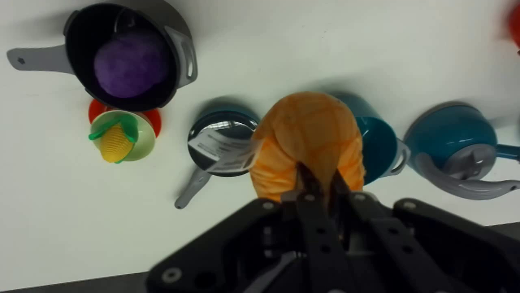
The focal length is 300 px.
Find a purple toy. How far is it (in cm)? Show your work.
Pixel: (131, 64)
Endpoints: (117, 34), (146, 91)
Size in the image = √((146 - 117)² + (91 - 34)²) = 64 px
Physical size ≈ 6.6 cm
Depth = focal length · physical size / size in the image = 300 · 6.6 / 64 = 30.9 cm
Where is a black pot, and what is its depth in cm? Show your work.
Pixel: (83, 38)
Endpoints: (13, 66), (194, 50)
Size in the image = √((194 - 13)² + (66 - 50)²) = 182 px
Physical size ≈ 19.6 cm
Depth = focal length · physical size / size in the image = 300 · 19.6 / 182 = 32.3 cm
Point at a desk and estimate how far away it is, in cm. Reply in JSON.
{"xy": [293, 44], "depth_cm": 38.1}
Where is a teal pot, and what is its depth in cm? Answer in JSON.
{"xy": [378, 149], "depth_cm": 41.2}
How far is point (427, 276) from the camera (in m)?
0.076
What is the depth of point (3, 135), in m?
0.428
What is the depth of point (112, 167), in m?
0.466
